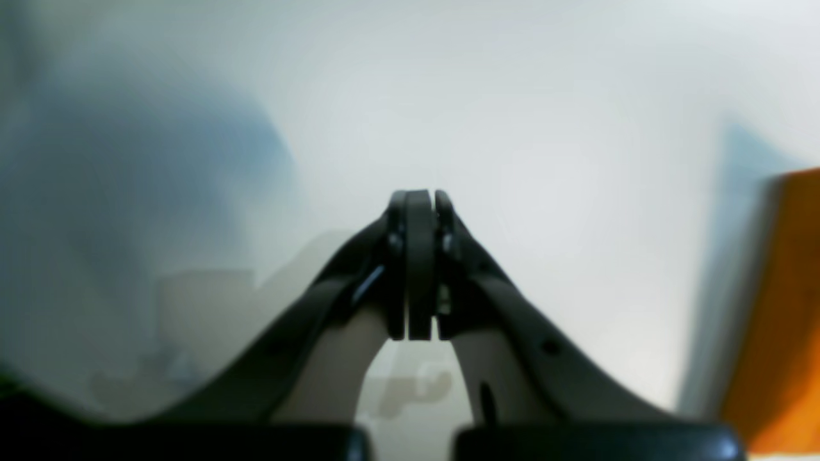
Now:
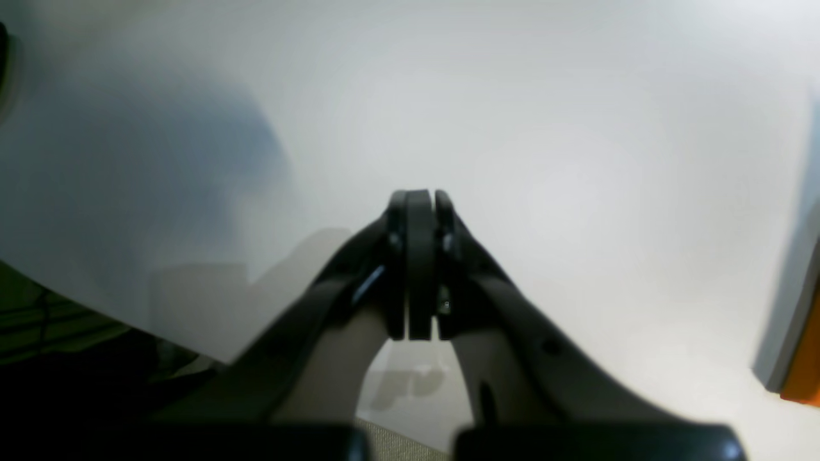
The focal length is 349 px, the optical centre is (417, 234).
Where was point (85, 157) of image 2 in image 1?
out of view
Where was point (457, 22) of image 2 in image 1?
[343, 74]
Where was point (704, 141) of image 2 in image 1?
[598, 181]
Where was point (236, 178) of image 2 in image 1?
[123, 249]
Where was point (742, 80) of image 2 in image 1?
[633, 117]
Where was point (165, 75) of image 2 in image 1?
[49, 145]
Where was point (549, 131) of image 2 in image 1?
[441, 181]
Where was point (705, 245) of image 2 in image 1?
[605, 287]
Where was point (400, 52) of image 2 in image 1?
[286, 108]
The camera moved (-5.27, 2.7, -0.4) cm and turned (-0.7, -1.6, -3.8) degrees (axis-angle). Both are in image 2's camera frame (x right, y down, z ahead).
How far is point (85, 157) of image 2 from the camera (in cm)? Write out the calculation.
Match in image 1: out of view, so can't triangulate
Estimated depth ≈ 20.3 cm
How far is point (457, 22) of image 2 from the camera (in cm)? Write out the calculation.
Match in image 1: (343, 74)
Lens distortion: small
Without the rotation = (343, 74) rotated by (0.7, 1.6, 3.8) degrees = (364, 65)
Shift in x = 364 - 457 = -93 px
Pixels from centre = 364 - 417 = -53 px
Depth = (focal length × move right - pixels from centre × move ahead) / shift = (349 × (-5.27) - (-53) × (-0.4)) / (-93) = (-1839.23 - 21.2) / (-93) = -1860.43 / (-93) = 20.0 cm
